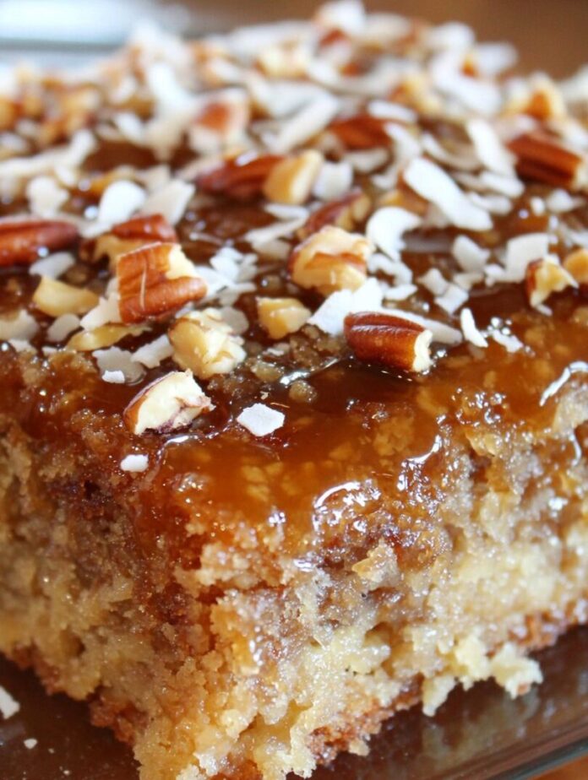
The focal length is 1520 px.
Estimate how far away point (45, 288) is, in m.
0.210
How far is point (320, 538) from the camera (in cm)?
18.4
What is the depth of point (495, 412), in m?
0.198
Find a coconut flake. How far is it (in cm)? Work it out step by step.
Location: (445, 195)
Opposite edges: (408, 164), (487, 230)
Size in pixels = √((487 − 408)² + (230 − 164)²) = 103 px
Actual size ≈ 1.5 cm
Distance from the camera = focal length × actual size / size in pixels = 1520 × 1.5 / 103 = 22.1 cm
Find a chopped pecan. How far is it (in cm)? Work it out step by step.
Location: (128, 237)
Opposite edges: (80, 253), (170, 224)
Size in pixels = √((170 − 80)² + (253 − 224)²) = 95 px
Actual size ≈ 1.4 cm
Distance from the camera = focal length × actual size / size in pixels = 1520 × 1.4 / 95 = 22.4 cm
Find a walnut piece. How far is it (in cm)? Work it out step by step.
Location: (166, 404)
Opposite edges: (124, 420), (202, 390)
Size in pixels = √((202 − 124)² + (420 − 390)²) = 84 px
Actual size ≈ 1.0 cm
Distance from the camera = focal length × actual size / size in pixels = 1520 × 1.0 / 84 = 18.1 cm
